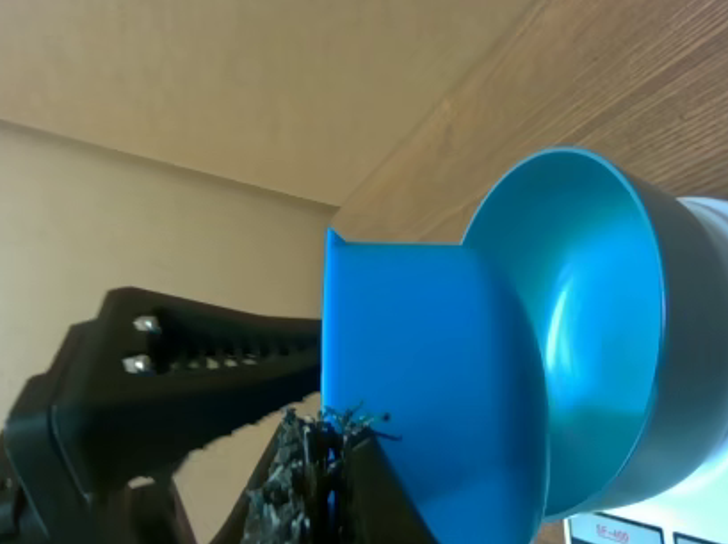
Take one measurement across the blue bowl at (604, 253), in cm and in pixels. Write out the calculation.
Real size ≈ 14.3 cm
Opposite edges: (563, 149), (667, 487)
Size in pixels = sqrt((667 - 563)^2 + (487 - 149)^2) = 354 px
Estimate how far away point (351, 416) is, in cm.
10.3
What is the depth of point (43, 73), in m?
0.732
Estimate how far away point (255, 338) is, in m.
0.162
